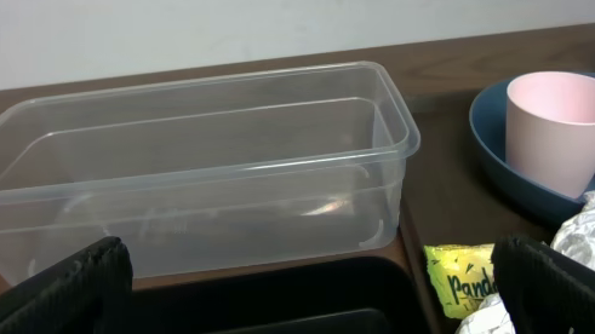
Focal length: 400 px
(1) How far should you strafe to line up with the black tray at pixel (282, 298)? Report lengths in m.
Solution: left: 0.016m
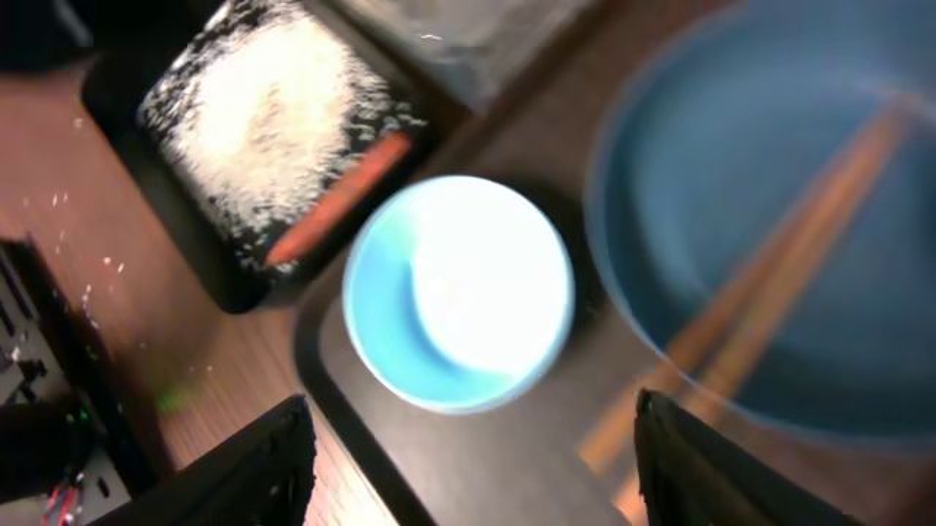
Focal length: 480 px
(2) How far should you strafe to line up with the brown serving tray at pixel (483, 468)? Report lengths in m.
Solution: right: 0.010m
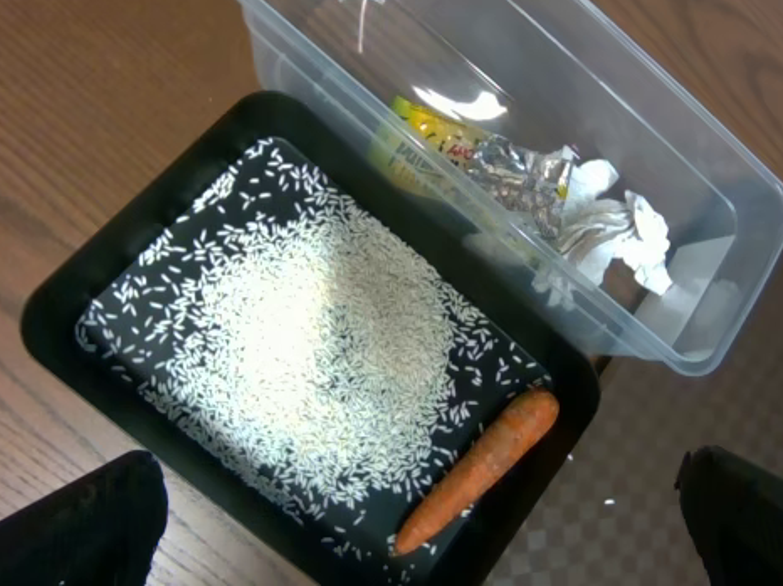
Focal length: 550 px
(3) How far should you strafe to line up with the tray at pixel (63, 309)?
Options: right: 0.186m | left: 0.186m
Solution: left: 0.186m
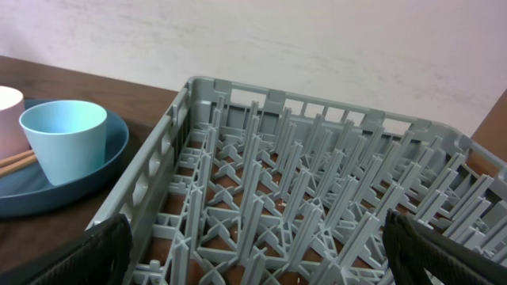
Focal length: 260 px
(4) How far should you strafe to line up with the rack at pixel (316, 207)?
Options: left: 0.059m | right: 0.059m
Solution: right: 0.059m
